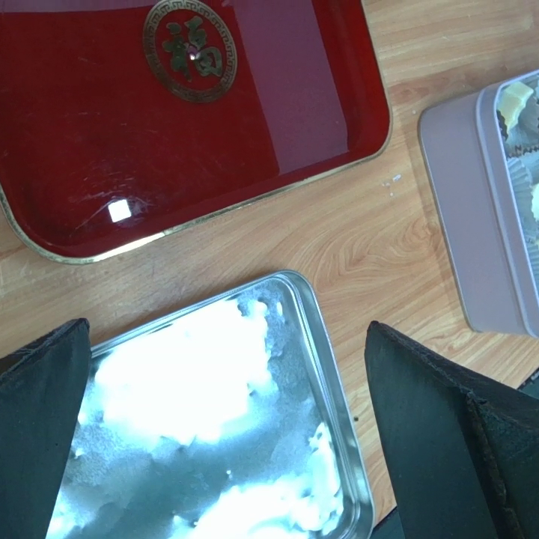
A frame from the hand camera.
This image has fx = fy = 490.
Query: is the red tray at (x=168, y=107) on the left of the claw?
Result: yes
Query: Does forward motion of 3 in put the gripper's fingertips on the far side of the point level with the red tray at (x=168, y=107)?
Result: no
Query: From the red tray at (x=168, y=107) to the rectangular tin at (x=214, y=450): what is the 3D move in camera-relative left/right, up/down and forward/back? Use inches.
Result: right 0.9, down 7.1, forward 0.4
